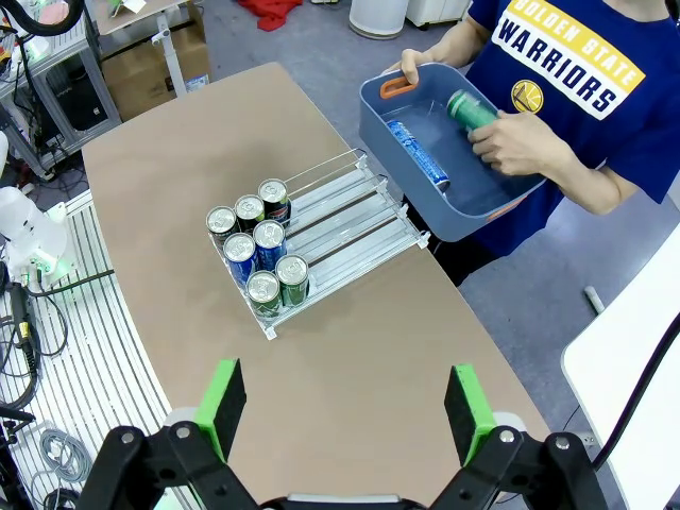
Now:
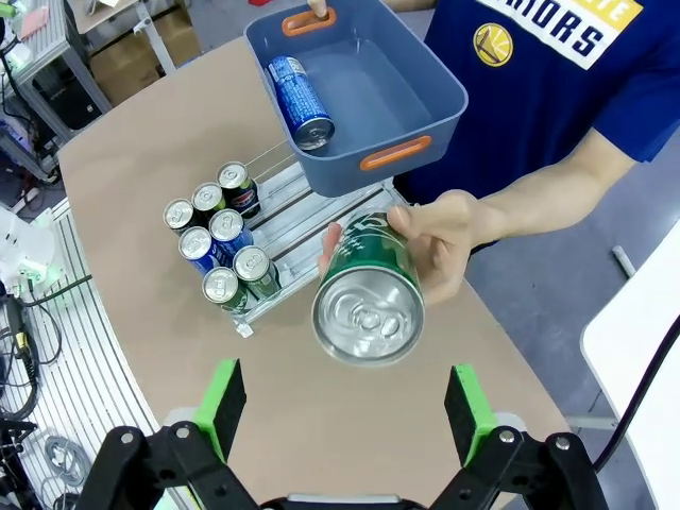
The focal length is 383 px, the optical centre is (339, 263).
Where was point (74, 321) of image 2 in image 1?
[83, 316]
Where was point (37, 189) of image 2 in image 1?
[32, 185]
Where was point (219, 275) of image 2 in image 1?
[261, 278]
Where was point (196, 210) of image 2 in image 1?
[238, 218]
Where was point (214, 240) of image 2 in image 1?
[257, 246]
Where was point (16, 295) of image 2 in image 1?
[23, 284]
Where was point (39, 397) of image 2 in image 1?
[38, 389]
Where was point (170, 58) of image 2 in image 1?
[180, 73]
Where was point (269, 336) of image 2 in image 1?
[291, 340]
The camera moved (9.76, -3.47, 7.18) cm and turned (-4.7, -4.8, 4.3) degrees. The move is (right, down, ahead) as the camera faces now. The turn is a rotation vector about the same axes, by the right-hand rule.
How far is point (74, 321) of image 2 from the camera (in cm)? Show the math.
In image 1: (83, 316)
Lens distortion: too large to triangulate
Estimated depth ≈ 77.2 cm
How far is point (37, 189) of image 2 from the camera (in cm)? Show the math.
In image 1: (32, 185)
Lens distortion: too large to triangulate
Estimated depth ≈ 170.3 cm
